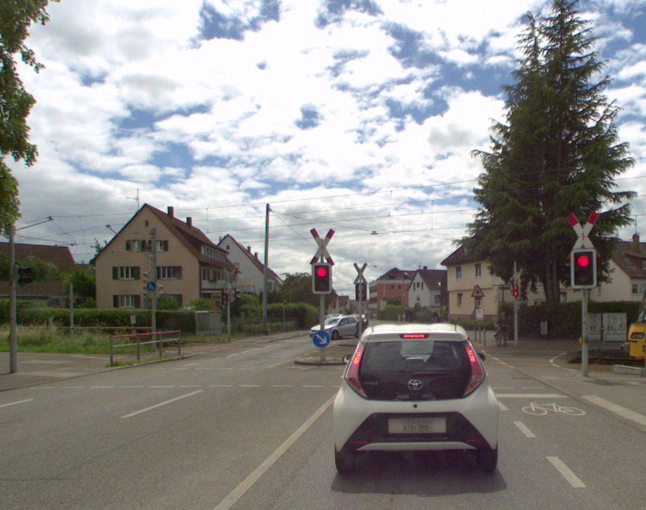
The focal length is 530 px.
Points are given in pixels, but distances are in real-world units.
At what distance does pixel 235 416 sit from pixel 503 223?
18563 mm

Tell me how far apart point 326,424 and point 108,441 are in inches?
106

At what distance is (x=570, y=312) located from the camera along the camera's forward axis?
25428 mm

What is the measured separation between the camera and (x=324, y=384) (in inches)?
473

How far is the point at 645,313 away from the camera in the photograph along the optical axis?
14.5 m

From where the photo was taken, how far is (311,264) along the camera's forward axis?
17703mm

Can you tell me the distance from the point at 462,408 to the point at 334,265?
43.1 ft

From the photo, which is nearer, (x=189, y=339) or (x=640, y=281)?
(x=640, y=281)

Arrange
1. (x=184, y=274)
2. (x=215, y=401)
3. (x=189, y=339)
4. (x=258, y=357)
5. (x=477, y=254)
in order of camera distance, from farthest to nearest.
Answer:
(x=184, y=274) > (x=189, y=339) > (x=477, y=254) > (x=258, y=357) > (x=215, y=401)

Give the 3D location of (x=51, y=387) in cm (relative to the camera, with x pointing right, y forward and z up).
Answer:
(-624, 1336, -312)

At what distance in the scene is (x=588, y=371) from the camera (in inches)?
563

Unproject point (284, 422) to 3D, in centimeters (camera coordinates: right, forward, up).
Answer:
(-53, 769, -241)

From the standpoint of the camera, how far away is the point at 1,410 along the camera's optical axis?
10.2 meters

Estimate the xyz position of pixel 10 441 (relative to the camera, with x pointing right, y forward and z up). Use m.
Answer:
(-3.89, 7.24, -2.37)

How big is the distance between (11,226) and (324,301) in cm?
5870

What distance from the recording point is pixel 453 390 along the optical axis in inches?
191

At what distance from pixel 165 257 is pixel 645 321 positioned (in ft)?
165

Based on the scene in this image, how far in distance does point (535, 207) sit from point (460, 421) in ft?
86.3

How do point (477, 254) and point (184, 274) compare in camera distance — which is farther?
point (184, 274)

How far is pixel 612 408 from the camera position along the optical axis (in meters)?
7.67

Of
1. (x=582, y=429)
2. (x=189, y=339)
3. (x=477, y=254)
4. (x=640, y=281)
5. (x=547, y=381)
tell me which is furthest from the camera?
(x=189, y=339)

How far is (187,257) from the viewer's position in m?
57.6

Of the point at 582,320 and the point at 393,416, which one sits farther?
the point at 582,320
